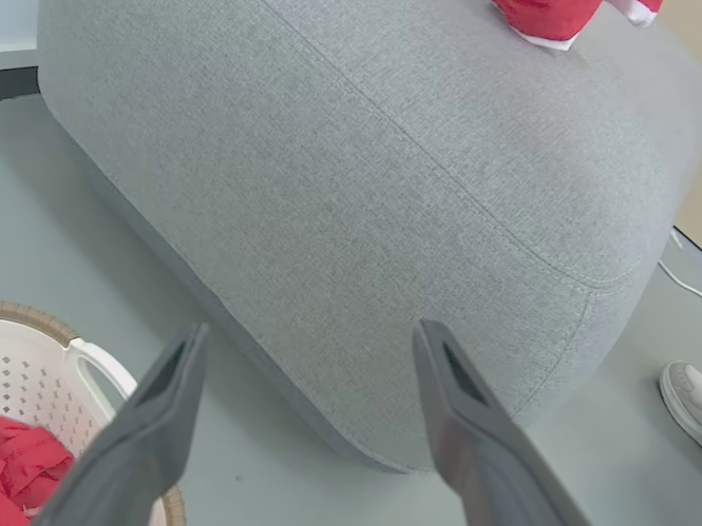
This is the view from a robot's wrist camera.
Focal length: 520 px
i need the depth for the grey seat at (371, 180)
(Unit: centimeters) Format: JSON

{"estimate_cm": 33.5}

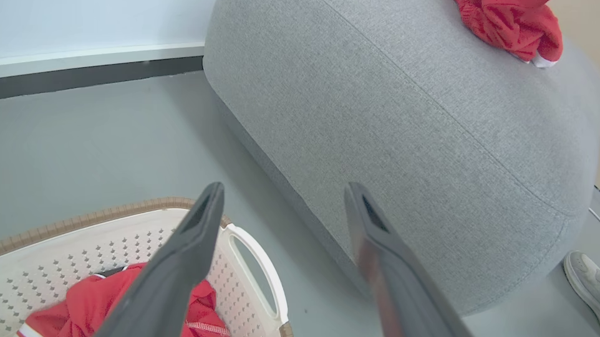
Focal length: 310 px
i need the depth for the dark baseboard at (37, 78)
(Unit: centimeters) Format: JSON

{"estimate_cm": 45.3}

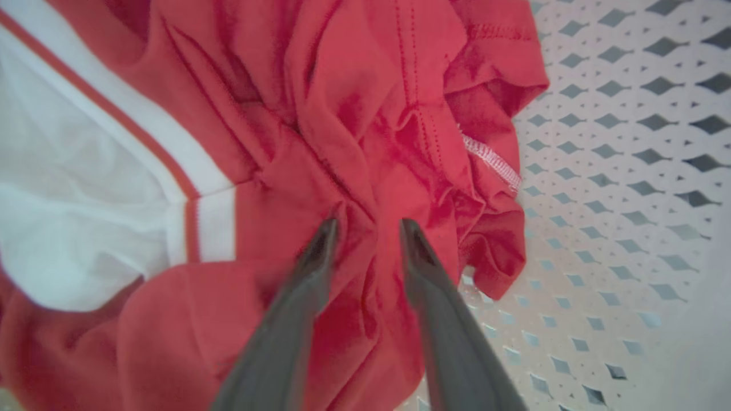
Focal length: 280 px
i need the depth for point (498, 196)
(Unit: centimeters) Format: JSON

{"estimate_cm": 13.6}

